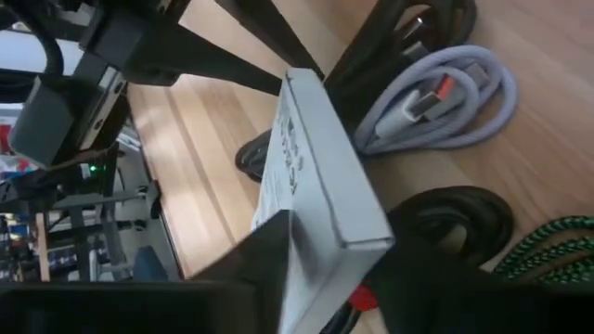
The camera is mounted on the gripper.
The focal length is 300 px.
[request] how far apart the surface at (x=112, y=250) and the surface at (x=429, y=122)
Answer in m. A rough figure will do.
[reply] It comes to 3.50 meters.
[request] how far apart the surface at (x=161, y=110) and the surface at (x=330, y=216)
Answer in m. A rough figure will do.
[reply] It comes to 0.36 meters.
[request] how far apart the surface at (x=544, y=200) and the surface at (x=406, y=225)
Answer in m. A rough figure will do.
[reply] It comes to 0.04 meters.
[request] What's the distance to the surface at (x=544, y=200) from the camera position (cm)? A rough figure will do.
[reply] It's roughly 10 centimeters from the lens.
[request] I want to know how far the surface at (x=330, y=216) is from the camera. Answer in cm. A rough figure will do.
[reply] Around 8 centimeters.
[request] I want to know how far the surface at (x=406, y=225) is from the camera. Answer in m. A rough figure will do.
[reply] About 0.11 meters from the camera.
